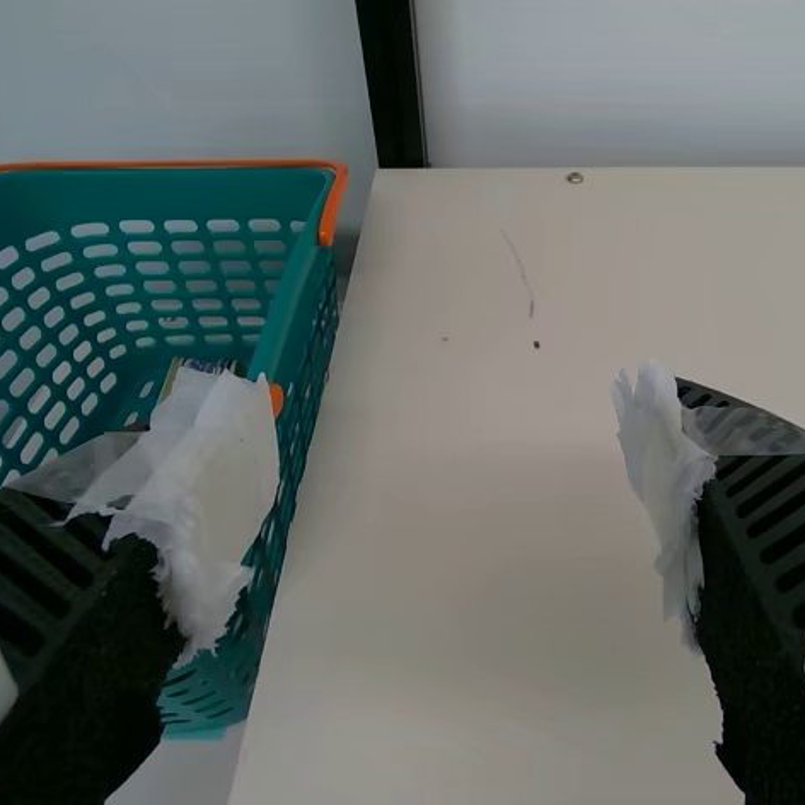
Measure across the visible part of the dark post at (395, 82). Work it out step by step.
True span ≈ 4.3 cm
Endpoints: (368, 86), (420, 80)
Span in pixels = √((420 - 368)² + (86 - 80)²) = 52 px
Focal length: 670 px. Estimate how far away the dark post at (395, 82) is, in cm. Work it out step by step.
Distance from the camera = focal length × true span / span in pixels = 670 × 4.3 / 52 = 55.4 cm
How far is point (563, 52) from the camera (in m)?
0.56
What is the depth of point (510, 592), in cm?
32.0
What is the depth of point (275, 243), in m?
0.53
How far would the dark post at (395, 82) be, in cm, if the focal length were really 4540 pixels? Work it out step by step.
Distance from the camera = focal length × true span / span in pixels = 4540 × 4.3 / 52 = 375.4 cm
